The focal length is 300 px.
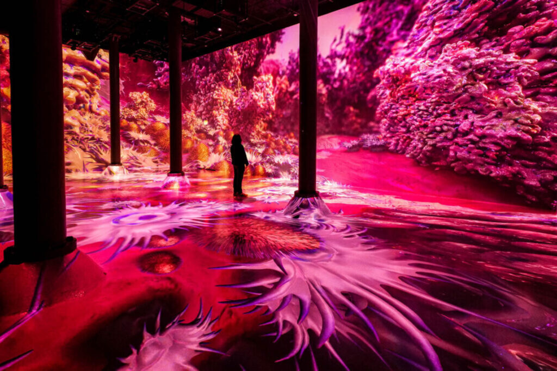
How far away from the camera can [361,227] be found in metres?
3.73

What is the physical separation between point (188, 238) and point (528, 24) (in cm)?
614

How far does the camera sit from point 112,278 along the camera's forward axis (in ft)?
7.27

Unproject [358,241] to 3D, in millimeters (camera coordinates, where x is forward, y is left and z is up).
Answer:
(3154, -850, -594)

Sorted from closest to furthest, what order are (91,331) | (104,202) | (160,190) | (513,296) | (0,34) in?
(91,331) → (513,296) → (104,202) → (160,190) → (0,34)

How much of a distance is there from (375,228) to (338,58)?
4956mm

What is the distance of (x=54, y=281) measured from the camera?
194cm

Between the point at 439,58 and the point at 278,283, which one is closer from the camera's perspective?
the point at 278,283

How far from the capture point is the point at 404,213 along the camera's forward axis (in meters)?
4.48

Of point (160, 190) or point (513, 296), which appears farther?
point (160, 190)

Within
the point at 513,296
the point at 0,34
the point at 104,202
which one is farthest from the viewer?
the point at 0,34

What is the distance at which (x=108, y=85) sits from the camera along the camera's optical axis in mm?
10805

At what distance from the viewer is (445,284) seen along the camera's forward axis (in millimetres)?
2152

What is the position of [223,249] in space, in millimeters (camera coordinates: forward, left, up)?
(2906, 539, -627)

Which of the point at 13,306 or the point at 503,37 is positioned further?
the point at 503,37

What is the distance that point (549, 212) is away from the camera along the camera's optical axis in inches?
182

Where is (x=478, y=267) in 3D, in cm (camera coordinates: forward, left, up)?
(247, -166, -68)

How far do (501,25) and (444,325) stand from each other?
5631 millimetres

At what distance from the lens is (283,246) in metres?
2.99

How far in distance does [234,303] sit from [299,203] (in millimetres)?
2478

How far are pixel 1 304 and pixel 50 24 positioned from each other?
1804 millimetres

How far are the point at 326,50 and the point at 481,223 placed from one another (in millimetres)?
5336

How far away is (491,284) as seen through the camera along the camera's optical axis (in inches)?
84.7
